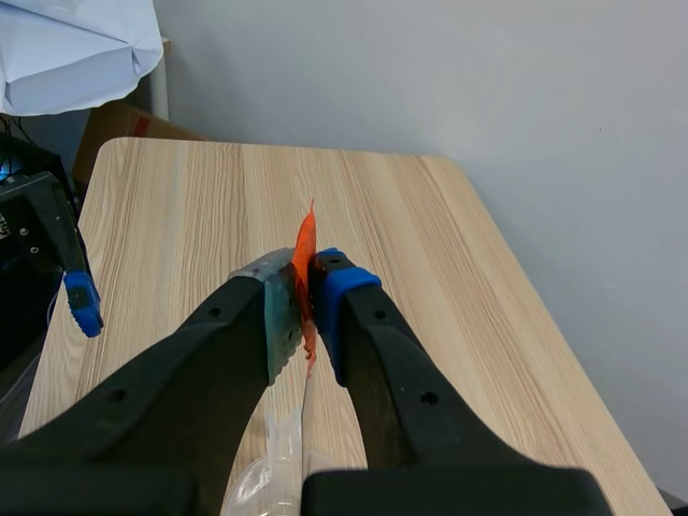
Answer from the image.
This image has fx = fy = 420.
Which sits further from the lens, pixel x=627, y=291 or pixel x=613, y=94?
Pixel x=627, y=291

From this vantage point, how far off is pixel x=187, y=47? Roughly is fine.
0.86 m

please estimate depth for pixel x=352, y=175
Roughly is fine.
0.69 m

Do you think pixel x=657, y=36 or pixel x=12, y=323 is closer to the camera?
Pixel x=657, y=36

